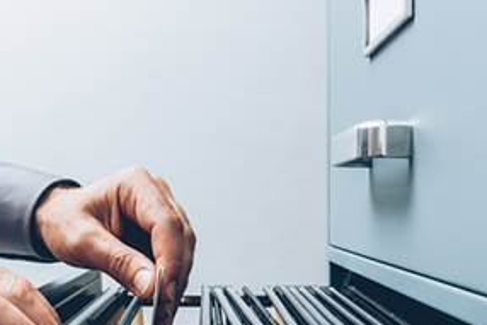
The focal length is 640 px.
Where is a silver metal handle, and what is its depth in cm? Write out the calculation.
Pixel: (372, 143)
Edges: (331, 153), (412, 133)
Apparent size = √((412 - 331)² + (153 - 133)²) = 83 px
True size ≈ 8.5 cm
Distance = focal length · true size / apparent size = 640 · 8.5 / 83 = 65.5 cm
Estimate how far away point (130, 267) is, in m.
0.662
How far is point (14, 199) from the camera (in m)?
0.851
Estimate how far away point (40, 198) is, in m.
0.832
